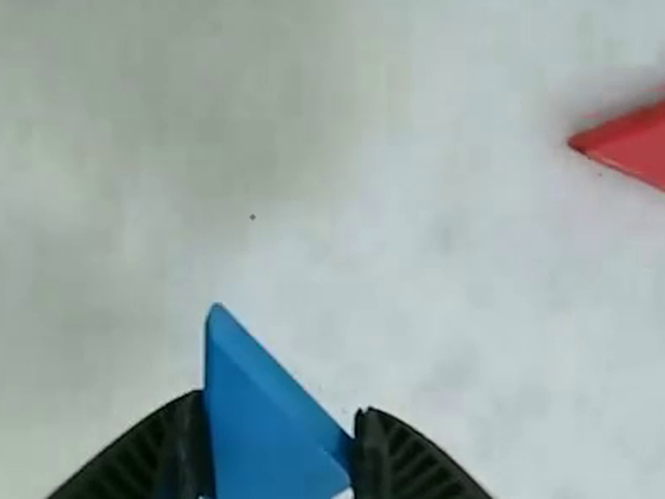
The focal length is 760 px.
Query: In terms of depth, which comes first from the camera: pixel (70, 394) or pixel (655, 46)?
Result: Pixel (655, 46).
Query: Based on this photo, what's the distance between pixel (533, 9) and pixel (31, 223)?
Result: 10.3 cm.
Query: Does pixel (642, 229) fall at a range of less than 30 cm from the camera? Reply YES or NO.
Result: YES.
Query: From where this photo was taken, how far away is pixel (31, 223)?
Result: 15.4 cm.
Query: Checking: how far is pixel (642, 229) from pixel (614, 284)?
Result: 1.2 cm.
